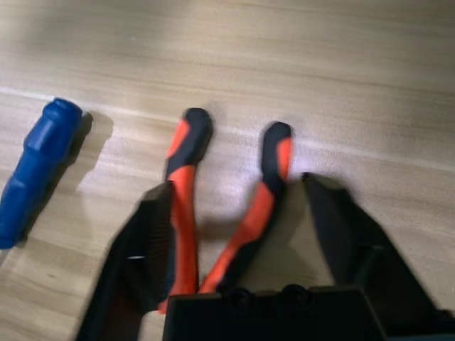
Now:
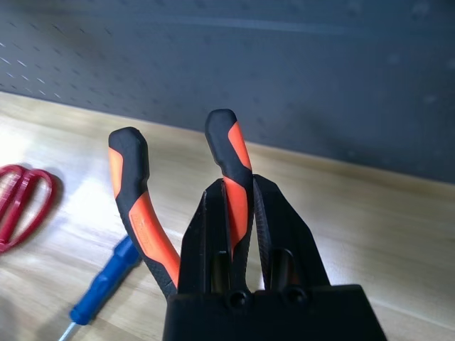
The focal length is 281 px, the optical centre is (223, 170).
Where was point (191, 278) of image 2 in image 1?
on the gripper
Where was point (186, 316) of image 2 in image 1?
on the gripper
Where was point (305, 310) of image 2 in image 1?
on the gripper
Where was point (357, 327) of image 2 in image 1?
on the gripper
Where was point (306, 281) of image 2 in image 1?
on the gripper
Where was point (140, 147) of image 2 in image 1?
on the gripper
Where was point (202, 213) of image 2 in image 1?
on the gripper
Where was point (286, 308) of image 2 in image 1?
on the gripper
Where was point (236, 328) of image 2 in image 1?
on the gripper
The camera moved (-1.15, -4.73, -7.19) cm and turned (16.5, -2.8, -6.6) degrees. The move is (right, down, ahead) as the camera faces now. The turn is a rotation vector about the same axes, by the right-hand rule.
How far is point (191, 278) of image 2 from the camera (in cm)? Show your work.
Same point in image 1: it moves with the camera, so can't triangulate
Depth ~ 7.8 cm
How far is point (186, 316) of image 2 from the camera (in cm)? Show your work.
Same point in image 1: it moves with the camera, so can't triangulate
Depth ~ 6.1 cm
